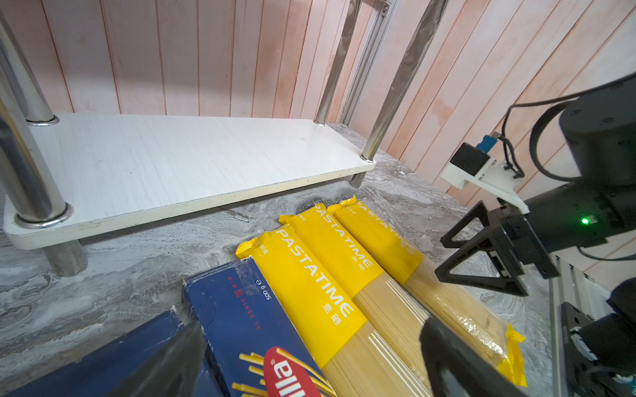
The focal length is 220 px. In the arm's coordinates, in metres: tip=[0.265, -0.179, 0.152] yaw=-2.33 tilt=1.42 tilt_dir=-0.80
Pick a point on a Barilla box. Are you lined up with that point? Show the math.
Barilla box: at (241, 309)
Where the gripper would land, going straight down: (280, 391)
Offset right in the image ≈ -0.036 m
Offset up in the image ≈ 0.060 m
Image right, in the arm's axes = (cos(yaw), sin(yaw)) = (cos(-2.33), sin(-2.33)) = (-0.688, -0.725)
Image up, in the arm's axes = (-sin(yaw), cos(yaw)) = (0.725, -0.688)
Move = offset right × image right + offset up × image up = -0.036 × (-0.688, -0.725) + 0.060 × (0.725, -0.688) = (0.068, -0.015) m
Target = tip + move = (0.265, -0.179) + (0.068, -0.015) = (0.333, -0.194) m
Length of the move = √(0.068² + (-0.015)²) = 0.070 m
Lined up (within 0.02 m)? 0.070 ≥ 0.02, so no
